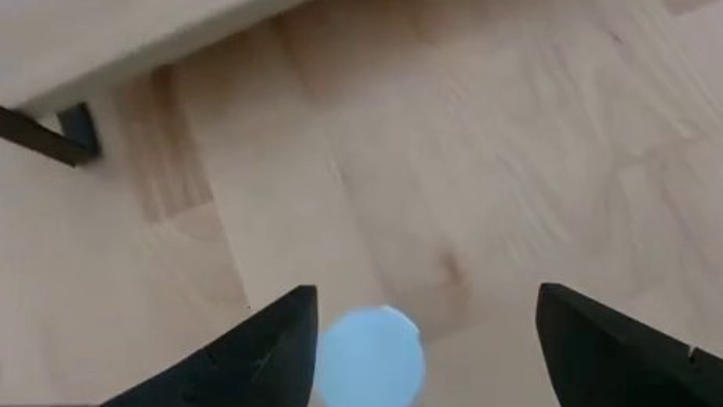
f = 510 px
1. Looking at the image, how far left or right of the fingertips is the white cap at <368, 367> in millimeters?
Left by 13 mm
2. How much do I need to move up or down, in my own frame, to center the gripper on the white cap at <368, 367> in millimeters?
Down by 17 mm
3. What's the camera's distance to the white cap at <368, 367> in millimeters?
Approx. 117 mm
